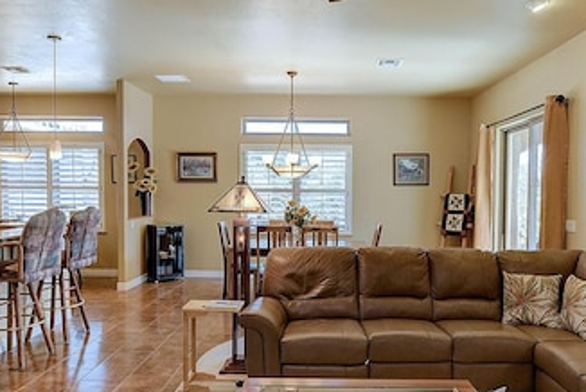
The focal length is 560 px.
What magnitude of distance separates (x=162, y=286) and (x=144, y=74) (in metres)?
2.96

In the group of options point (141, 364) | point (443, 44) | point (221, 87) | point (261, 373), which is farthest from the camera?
point (221, 87)

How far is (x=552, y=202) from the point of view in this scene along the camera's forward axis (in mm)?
5238

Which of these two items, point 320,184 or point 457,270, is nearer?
point 457,270

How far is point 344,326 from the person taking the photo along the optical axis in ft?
12.5

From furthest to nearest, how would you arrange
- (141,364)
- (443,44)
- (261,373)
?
(443,44), (141,364), (261,373)

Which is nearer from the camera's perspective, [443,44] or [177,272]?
[443,44]

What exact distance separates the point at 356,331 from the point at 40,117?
23.6 feet

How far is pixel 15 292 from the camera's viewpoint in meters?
4.62

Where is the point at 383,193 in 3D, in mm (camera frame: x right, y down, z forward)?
(1433, -26, 8728)

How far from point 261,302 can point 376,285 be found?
898mm

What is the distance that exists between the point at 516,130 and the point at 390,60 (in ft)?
6.52

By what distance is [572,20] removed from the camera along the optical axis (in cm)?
474

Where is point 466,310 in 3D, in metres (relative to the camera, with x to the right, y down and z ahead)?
(1.30, 0.85, 4.06)

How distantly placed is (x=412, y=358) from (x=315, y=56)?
372 centimetres

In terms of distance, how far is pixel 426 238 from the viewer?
8707mm

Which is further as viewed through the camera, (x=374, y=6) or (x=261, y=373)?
(x=374, y=6)

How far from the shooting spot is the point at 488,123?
7694 millimetres

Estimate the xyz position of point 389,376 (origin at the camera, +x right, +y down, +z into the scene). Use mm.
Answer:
(633, 1184, 3555)

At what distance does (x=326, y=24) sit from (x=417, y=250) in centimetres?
214

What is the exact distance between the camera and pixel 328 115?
28.7ft

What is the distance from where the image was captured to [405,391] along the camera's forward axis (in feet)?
9.02

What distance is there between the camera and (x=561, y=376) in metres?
3.11
